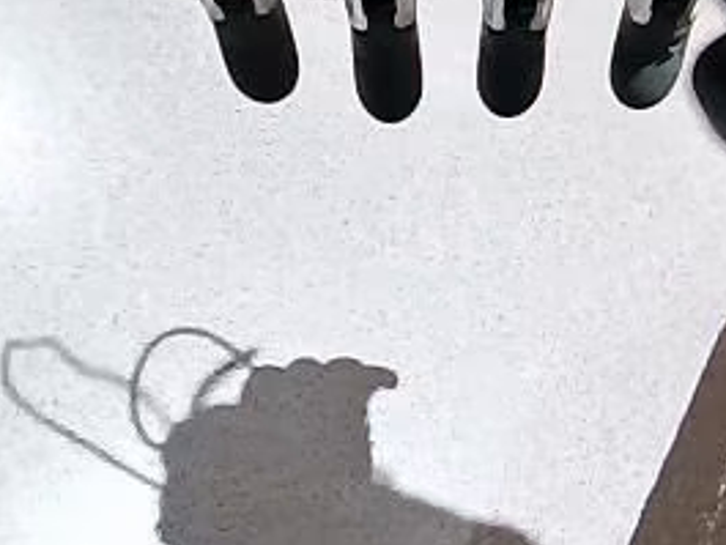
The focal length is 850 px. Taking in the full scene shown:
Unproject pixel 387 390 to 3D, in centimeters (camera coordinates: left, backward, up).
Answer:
(-1.6, -54.6, -7.7)

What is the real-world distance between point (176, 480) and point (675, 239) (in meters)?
0.39

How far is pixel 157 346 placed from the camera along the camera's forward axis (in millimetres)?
528

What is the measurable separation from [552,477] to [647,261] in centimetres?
18.0

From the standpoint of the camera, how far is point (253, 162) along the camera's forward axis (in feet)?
1.90

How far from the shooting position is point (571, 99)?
647mm

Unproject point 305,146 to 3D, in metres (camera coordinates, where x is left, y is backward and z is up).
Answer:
(0.038, -0.591, 0.084)

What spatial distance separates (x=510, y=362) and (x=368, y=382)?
9.9cm

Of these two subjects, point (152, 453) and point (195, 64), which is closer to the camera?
point (152, 453)

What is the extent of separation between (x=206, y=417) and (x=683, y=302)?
0.35 metres

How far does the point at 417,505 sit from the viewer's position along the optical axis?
525 millimetres

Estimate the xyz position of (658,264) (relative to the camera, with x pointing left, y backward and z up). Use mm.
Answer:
(-217, -617, 5)

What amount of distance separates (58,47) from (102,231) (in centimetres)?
13.1

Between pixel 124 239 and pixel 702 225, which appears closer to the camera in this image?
pixel 124 239

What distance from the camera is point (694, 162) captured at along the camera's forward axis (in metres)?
0.65

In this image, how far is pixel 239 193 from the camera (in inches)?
22.49

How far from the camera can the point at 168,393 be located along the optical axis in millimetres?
521

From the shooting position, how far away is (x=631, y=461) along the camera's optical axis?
1.837 ft

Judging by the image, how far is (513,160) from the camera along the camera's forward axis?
24.44 inches

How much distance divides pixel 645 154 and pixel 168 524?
1.410ft
